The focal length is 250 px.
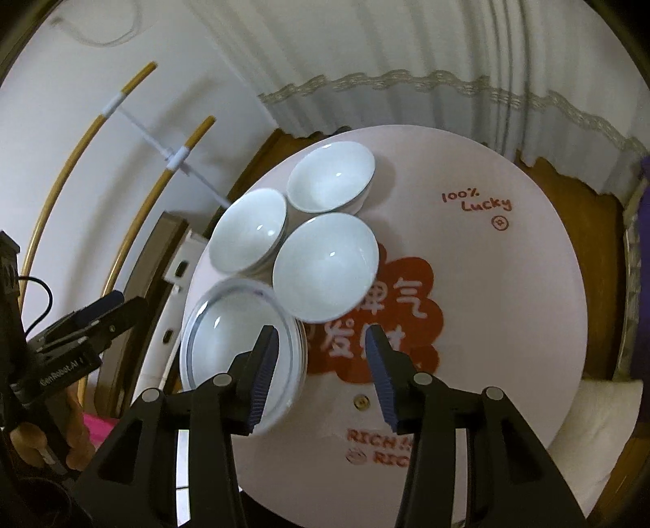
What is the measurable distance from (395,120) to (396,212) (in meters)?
1.188

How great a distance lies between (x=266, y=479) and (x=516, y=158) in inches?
57.68

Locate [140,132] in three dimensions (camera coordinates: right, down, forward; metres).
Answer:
(-0.857, -0.675, 0.853)

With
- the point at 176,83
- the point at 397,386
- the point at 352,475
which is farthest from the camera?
the point at 176,83

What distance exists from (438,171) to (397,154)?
0.236 feet

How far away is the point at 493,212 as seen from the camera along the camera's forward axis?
24.5cm

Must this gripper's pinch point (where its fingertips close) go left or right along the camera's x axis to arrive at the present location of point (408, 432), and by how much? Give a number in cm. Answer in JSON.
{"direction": "right", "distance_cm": 2.9}

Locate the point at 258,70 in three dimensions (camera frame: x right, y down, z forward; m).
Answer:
(-0.356, -1.238, 1.153)

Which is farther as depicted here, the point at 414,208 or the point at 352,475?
the point at 414,208

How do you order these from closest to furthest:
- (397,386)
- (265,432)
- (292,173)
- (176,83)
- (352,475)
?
(397,386) < (352,475) < (265,432) < (292,173) < (176,83)

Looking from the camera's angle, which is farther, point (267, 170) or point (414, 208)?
point (267, 170)

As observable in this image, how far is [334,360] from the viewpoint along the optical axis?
269 mm

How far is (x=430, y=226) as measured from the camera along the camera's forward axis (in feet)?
0.911

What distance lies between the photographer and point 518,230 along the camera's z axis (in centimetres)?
22.2

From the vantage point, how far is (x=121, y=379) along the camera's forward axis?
1020 millimetres

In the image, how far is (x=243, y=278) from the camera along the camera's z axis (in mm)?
320

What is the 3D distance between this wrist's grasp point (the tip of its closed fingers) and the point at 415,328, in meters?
0.156

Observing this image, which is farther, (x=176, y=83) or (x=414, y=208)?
(x=176, y=83)

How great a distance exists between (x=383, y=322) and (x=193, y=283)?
330 millimetres

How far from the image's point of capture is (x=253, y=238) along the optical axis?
34.9 centimetres

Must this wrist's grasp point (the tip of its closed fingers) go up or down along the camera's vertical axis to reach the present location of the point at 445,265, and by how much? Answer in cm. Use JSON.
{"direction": "up", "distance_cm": 4.3}

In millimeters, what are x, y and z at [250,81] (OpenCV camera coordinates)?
(-443, -1270, 1281)

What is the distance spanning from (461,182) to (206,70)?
1748 mm

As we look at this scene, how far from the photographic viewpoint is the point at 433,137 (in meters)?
0.320

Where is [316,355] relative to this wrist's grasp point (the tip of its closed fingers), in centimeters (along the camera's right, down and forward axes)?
(-0.1, 6.2, 15.2)

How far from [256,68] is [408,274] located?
1.596 metres

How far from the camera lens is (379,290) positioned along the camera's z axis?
27.8 cm
